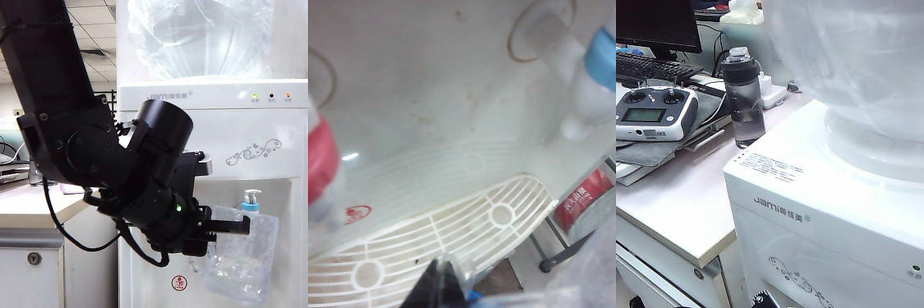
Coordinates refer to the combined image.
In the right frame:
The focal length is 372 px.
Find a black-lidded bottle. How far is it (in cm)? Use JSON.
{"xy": [744, 98], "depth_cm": 75.5}
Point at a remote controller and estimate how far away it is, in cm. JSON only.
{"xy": [649, 112], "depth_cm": 76.4}
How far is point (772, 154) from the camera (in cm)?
38.9
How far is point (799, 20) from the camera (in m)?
0.281
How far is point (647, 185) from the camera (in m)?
0.761
